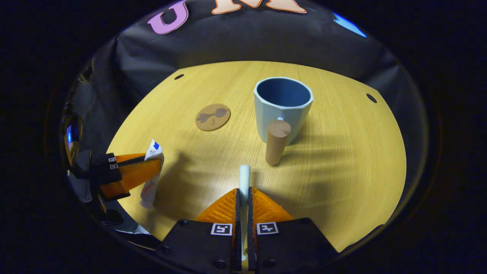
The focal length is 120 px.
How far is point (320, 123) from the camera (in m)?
0.213
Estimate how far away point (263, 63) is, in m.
0.409
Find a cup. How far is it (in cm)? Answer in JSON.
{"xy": [283, 95], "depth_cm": 18.2}
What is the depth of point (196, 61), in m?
0.497
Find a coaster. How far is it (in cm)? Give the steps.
Pixel: (214, 115)
Opposite edges: (195, 123), (230, 111)
Size in pixels = √((230 − 195)² + (123 − 111)²) = 37 px
Physical size ≈ 8.4 cm
Distance = focal length × physical size ÷ size in pixels = 120 × 8.4 ÷ 37 = 27.2 cm
